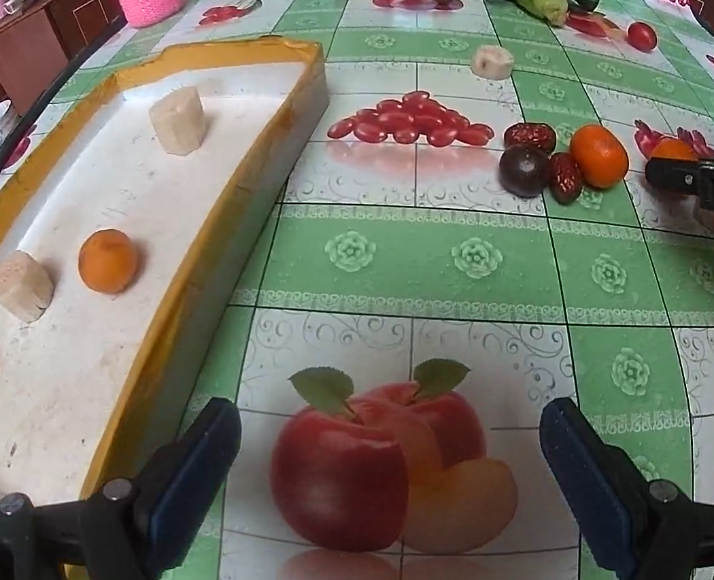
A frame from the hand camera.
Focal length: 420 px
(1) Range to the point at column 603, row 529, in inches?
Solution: 2.5 inches.
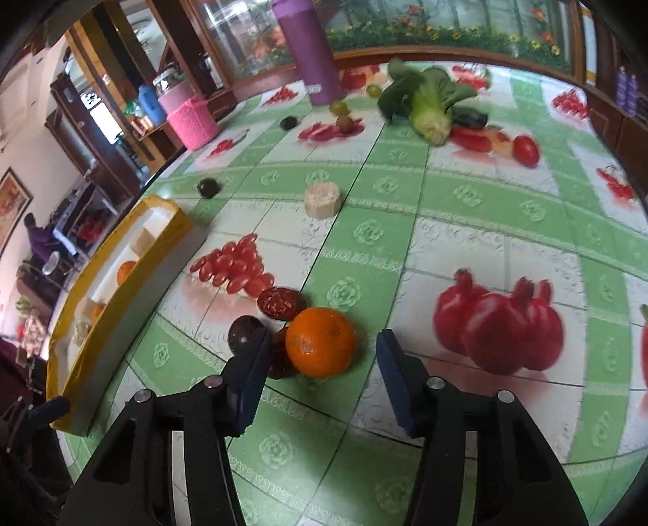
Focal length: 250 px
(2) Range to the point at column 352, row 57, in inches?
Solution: 30.5 inches.
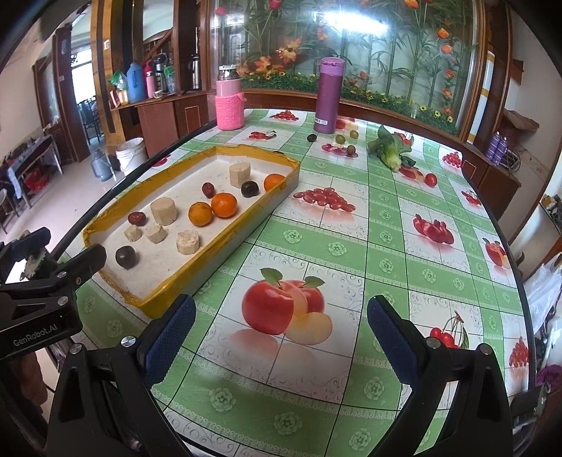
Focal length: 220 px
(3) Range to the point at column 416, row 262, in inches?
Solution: 9.8 inches.
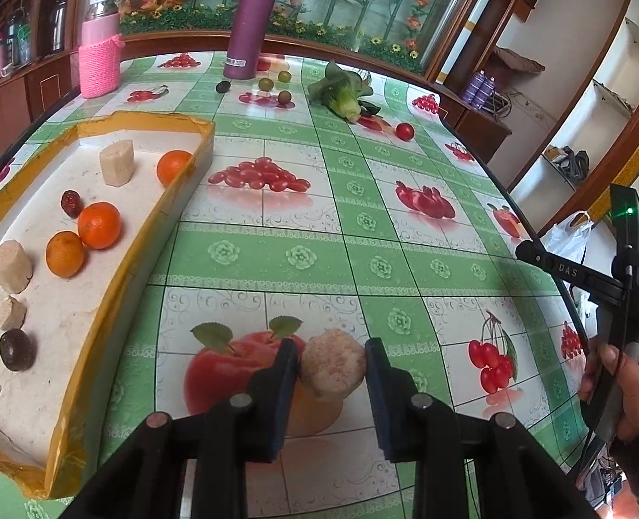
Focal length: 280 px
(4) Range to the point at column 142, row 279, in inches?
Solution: 5.8 inches.
